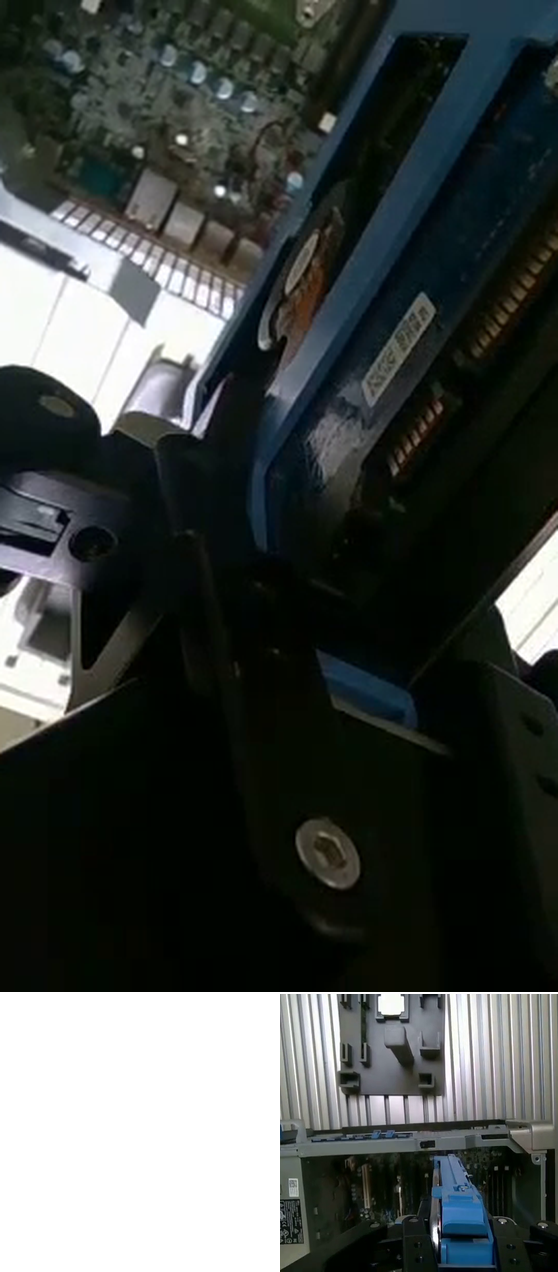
**0.06 m — is the disk at (456, 1196) closer than that to the camera? (yes/no)**
no

**In terms of depth, which comes first from the camera: the surface at (540, 1006) or the surface at (545, 1174)?**
surface at (545, 1174)

**What's the depth of the surface at (346, 1054) in this frame, in metres? Digits only.**
0.440

**Estimate how far from the lens the surface at (284, 1185) is. Measure in metres. Digits only.**
0.318

**Is the surface at (331, 1149) at a shallower depth than the surface at (516, 1087)? (yes/no)**
yes

**Need depth of the surface at (371, 1144) from the camera. Measure in metres. Digits only.**
0.303

**If I drew a straight line from the surface at (516, 1087) to the disk at (456, 1196), how long would it be, in metres? Digits only.**
0.396

